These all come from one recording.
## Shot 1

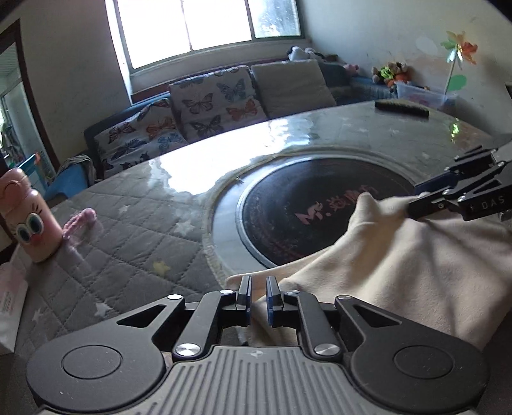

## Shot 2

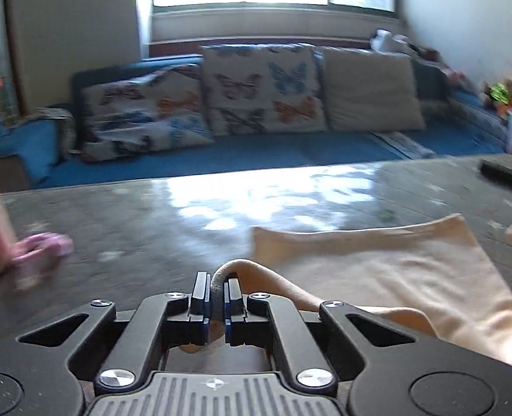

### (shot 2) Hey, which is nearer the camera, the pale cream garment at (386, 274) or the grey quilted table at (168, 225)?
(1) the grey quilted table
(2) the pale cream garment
2

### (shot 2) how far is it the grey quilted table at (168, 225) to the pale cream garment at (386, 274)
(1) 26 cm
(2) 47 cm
1

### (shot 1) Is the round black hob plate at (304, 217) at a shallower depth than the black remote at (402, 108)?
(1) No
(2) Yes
2

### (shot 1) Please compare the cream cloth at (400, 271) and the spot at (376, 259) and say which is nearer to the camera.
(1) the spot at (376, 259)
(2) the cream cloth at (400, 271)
2

